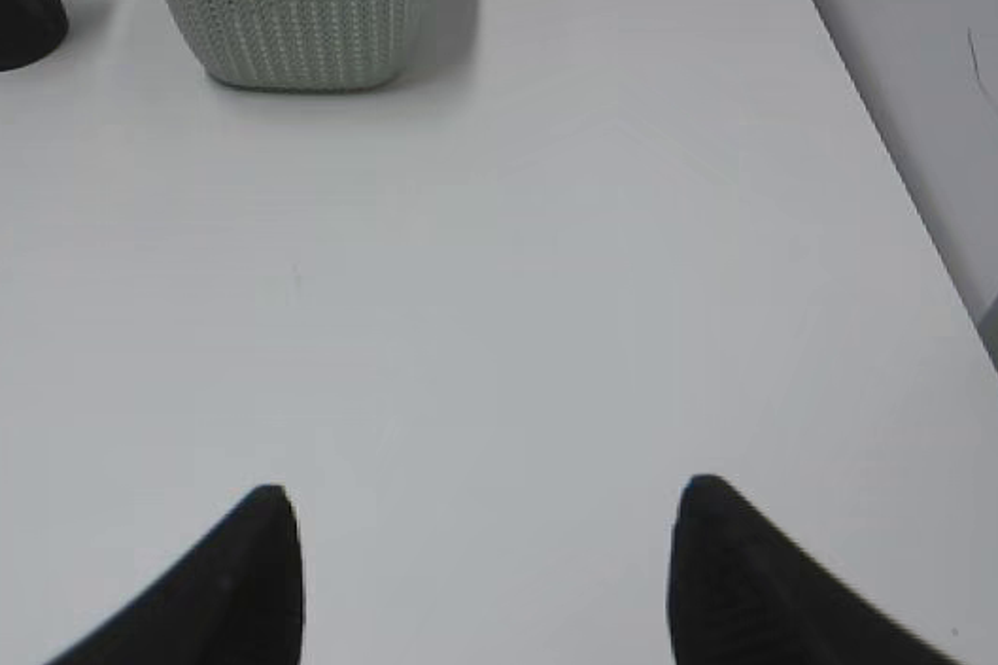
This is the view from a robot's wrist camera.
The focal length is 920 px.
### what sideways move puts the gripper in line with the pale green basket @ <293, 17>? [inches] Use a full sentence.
With respect to the gripper tips, the lateral displacement of the pale green basket @ <293, 17> is 3.8 inches left.

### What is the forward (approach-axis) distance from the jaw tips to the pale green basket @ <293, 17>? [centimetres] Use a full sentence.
The fingertips would draw even with the pale green basket @ <293, 17> after a forward move of 42.4 centimetres.

